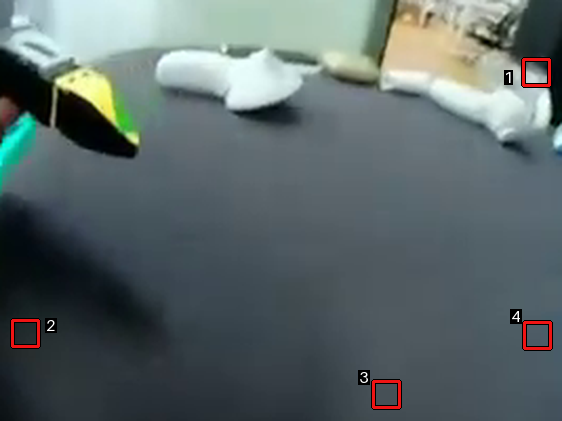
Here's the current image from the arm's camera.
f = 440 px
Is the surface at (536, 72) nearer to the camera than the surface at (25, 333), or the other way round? the surface at (25, 333)
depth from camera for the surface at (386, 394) 179mm
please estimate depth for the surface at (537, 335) 227mm
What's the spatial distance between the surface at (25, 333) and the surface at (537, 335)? 276mm
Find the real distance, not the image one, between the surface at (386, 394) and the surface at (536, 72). 535mm
